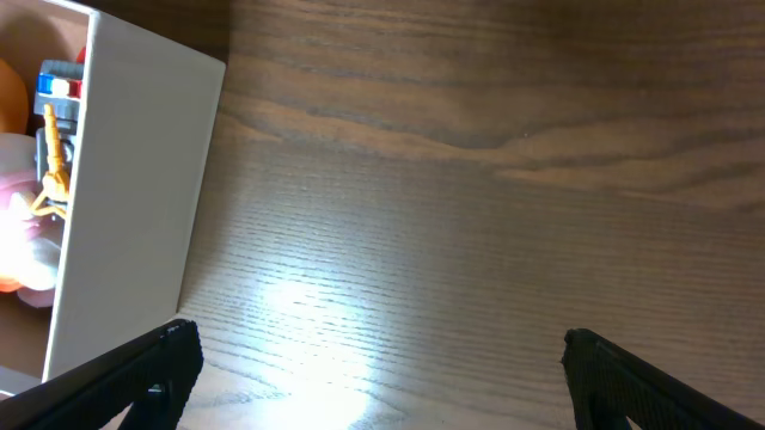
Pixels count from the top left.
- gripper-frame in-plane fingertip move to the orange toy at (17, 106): 23.3 centimeters to the left, 3.1 centimeters up
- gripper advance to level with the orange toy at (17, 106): 17.9 centimeters
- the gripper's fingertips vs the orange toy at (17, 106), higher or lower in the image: lower
